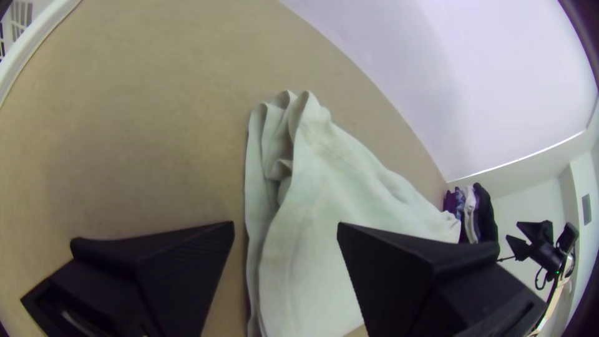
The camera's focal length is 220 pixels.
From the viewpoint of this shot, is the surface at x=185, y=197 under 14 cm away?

yep

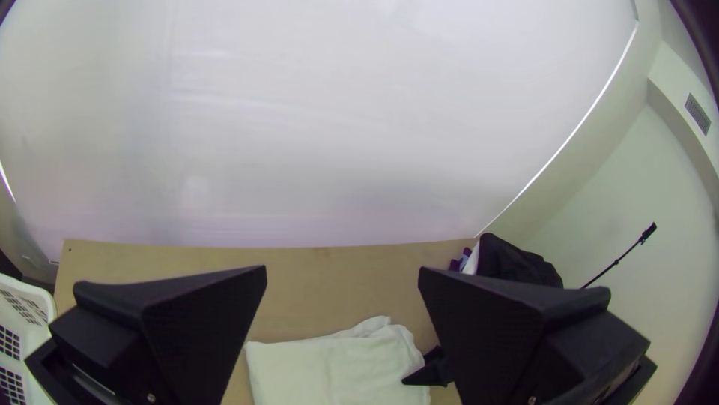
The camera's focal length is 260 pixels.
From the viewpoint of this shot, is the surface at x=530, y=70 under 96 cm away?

yep

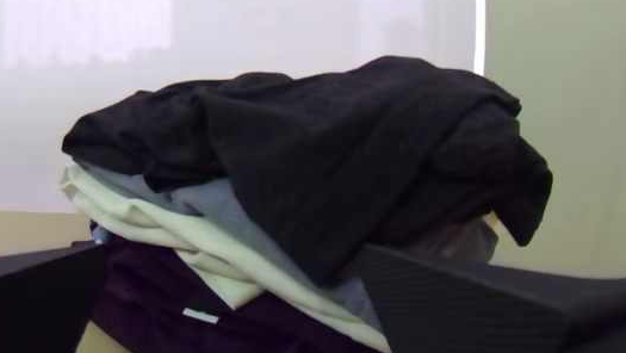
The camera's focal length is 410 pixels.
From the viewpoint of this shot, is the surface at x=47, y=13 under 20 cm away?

nope

